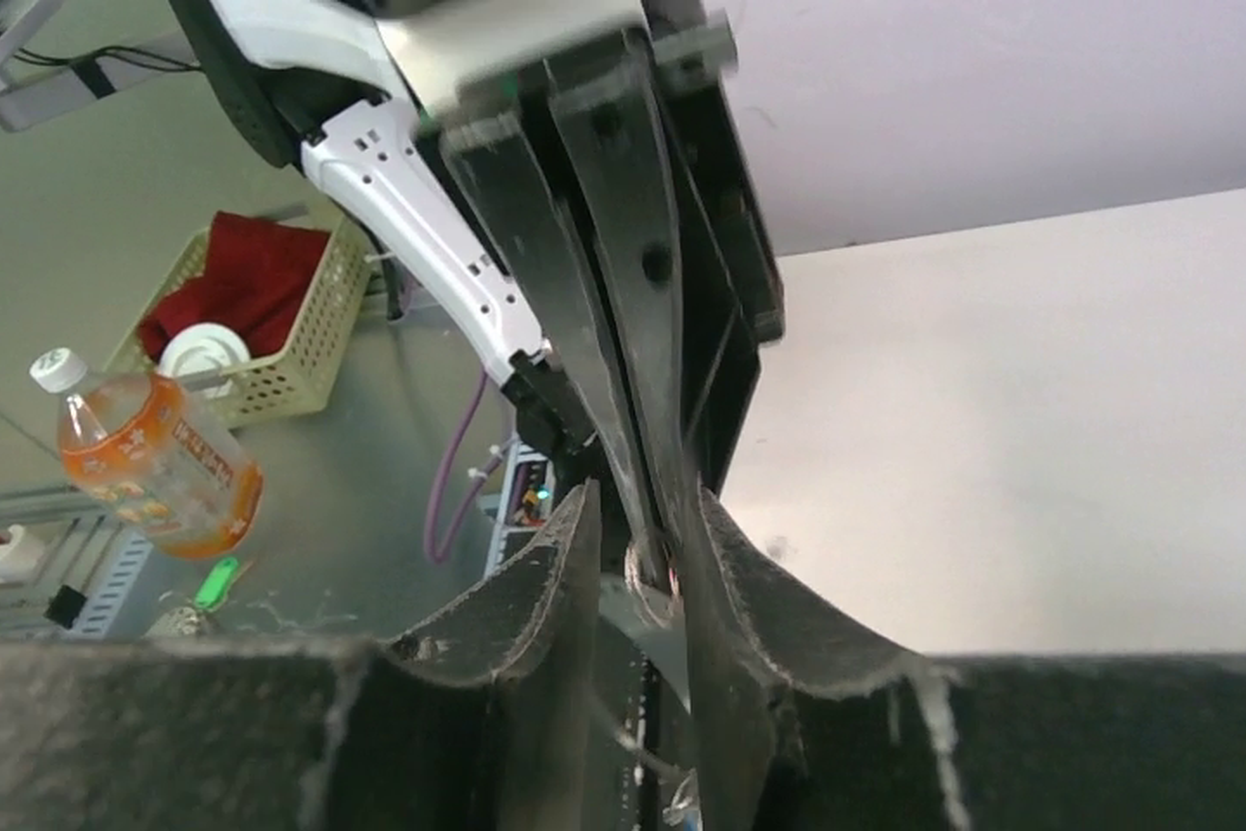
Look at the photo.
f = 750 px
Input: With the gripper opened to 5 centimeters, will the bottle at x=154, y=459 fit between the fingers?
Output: no
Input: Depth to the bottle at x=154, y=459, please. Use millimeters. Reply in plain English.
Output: The range from the camera to the bottle at x=154, y=459 is 556 millimeters.
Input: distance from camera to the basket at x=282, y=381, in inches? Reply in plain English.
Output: The basket at x=282, y=381 lies at roughly 27.6 inches from the camera.
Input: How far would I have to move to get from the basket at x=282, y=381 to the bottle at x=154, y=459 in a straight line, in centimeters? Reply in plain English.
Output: Straight-line distance, the basket at x=282, y=381 to the bottle at x=154, y=459: 16.2 centimeters.
